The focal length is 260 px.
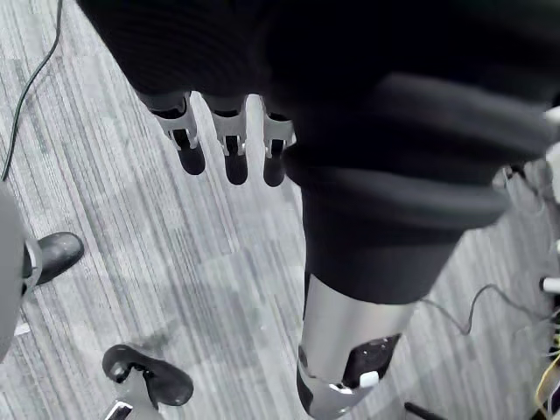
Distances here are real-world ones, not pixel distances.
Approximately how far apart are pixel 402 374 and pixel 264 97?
106.9cm

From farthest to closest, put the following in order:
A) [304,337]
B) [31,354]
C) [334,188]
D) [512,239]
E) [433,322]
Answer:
[512,239], [433,322], [31,354], [304,337], [334,188]

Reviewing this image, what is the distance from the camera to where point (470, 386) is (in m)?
1.054

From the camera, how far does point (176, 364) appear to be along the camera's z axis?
0.583 metres

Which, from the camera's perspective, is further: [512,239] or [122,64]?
[512,239]

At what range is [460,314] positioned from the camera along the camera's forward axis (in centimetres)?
104.2

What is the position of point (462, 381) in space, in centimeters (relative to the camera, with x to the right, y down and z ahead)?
(69.6, 65.7, 102.9)

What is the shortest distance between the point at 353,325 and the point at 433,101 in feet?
0.195

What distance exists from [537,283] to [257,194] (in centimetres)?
158.9

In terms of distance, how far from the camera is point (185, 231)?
0.606 meters

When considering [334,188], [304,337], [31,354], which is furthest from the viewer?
[31,354]

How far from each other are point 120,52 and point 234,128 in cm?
8.8

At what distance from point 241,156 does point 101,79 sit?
551mm

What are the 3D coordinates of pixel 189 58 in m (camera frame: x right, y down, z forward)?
(-0.023, -0.037, 0.061)

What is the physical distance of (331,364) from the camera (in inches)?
3.65

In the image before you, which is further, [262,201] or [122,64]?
[262,201]

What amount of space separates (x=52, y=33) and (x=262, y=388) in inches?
35.78

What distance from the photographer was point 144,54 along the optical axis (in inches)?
2.50

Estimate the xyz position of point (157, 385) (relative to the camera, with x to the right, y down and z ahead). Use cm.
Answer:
(-26.2, 34.4, 53.1)

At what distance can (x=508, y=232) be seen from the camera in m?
1.237

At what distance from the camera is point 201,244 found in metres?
0.622

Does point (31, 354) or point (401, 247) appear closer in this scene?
point (401, 247)

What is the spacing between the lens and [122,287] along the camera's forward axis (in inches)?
21.35
